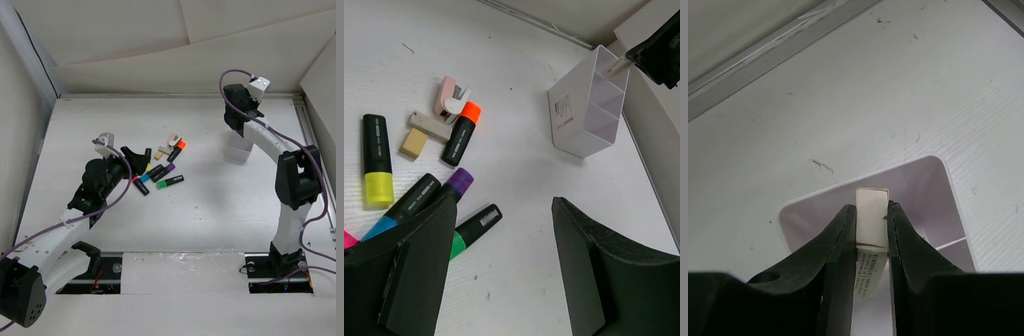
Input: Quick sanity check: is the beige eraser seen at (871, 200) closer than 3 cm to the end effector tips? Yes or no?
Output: Yes
